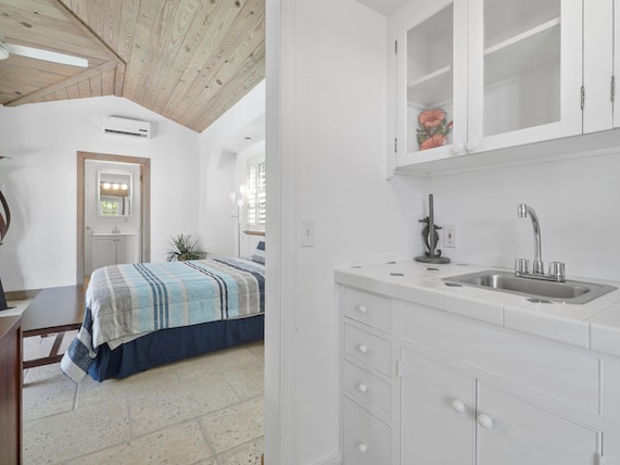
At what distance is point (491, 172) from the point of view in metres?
1.56

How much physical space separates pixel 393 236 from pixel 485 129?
0.65 meters

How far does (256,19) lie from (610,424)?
3074 millimetres

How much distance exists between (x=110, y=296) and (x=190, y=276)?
74 cm

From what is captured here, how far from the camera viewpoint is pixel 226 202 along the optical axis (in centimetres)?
586

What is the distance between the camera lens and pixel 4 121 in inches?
169

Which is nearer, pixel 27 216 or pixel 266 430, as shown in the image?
pixel 266 430

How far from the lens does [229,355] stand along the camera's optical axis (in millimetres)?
2759

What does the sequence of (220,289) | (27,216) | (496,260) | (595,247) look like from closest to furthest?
(595,247) < (496,260) < (220,289) < (27,216)

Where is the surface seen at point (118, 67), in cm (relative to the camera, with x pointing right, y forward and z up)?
(-245, 392, 211)

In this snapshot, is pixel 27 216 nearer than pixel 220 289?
No

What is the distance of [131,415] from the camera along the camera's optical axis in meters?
1.90

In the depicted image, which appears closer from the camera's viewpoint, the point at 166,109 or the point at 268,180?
the point at 268,180

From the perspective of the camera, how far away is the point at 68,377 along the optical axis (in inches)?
91.0

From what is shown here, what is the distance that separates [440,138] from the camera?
143 centimetres

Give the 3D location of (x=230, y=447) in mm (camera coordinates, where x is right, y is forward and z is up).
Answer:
(-427, 1656, -1155)

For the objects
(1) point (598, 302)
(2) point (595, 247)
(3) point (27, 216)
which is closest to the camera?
(1) point (598, 302)

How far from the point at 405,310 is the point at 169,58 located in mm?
3680

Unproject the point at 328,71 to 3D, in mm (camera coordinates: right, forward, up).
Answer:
(84, 1403, 733)

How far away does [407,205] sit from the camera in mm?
1732

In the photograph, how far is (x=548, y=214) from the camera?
1.37m

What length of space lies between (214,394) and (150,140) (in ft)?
15.4

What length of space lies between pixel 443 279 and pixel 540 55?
0.92m
